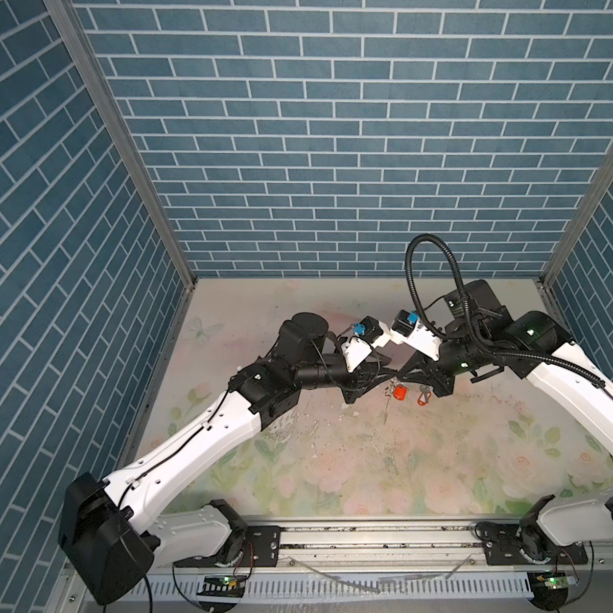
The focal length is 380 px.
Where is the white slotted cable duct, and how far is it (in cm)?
(257, 588), 71.3 cm
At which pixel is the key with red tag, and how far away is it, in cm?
(423, 399), 95.7 cm
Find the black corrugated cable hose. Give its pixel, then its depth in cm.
(498, 353), 50.3 cm
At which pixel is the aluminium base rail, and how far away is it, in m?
(302, 546), 0.766 m
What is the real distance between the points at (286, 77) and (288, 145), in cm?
14.9
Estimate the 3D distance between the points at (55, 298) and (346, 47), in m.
0.75
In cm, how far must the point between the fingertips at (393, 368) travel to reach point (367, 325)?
14.0
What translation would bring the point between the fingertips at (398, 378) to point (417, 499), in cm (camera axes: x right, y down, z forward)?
5.5, 28.5, 12.4
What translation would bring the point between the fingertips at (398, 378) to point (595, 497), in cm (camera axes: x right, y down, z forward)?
27.1, 14.8, -14.4
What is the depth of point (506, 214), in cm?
108.6
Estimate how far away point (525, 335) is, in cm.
48.7
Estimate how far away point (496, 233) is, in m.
1.14
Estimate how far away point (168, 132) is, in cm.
90.3
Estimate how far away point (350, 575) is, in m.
0.72
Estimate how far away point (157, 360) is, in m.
1.09
